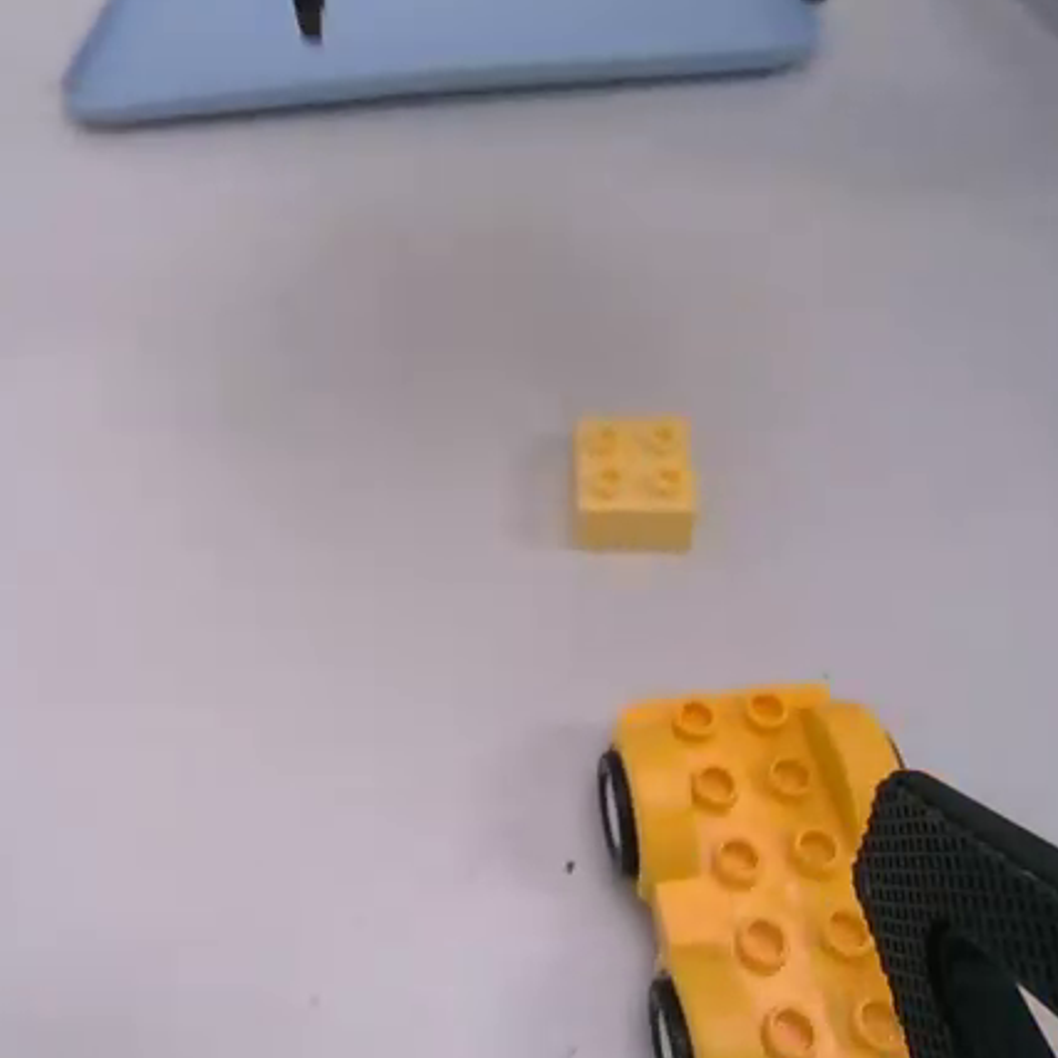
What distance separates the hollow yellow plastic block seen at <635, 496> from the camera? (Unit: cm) Roughly 26.9 cm
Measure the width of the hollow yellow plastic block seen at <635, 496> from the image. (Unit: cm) Roughly 3.2 cm
